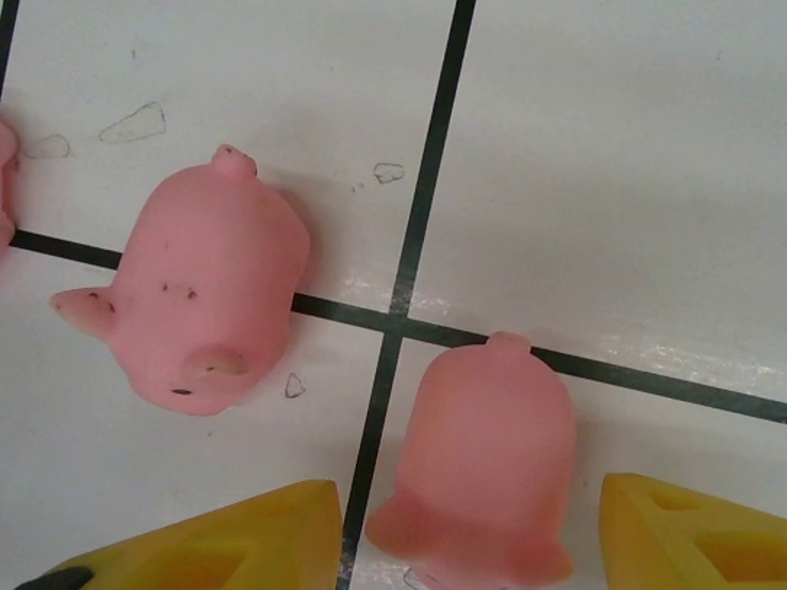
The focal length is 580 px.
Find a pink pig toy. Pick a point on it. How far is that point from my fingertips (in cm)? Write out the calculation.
Where the fingertips would meet: at (468, 508), depth ≈ 9.3 cm
Pink pig toy: at (192, 311), depth ≈ 9.6 cm
Forward = object depth - fingertip depth = 9.6 - 9.3 = 0.3 cm
Right of the fingertips ≈ -4.6 cm
Down from the fingertips ≈ -3.2 cm
Distance = √(forward² + right² + down²) = √(0.3² + (-4.6)² + (-3.2)²) = 5.6 cm
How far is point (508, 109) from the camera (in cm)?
11.5
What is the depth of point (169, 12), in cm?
12.3
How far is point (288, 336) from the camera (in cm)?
11.3
